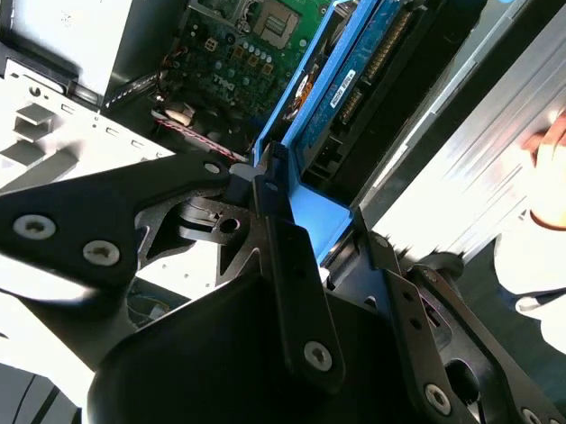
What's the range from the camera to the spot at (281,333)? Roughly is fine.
roughly 7 centimetres

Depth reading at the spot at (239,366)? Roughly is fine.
roughly 6 centimetres

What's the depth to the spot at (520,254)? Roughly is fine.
roughly 55 centimetres

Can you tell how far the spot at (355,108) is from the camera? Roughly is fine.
roughly 14 centimetres

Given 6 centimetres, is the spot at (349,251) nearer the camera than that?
no

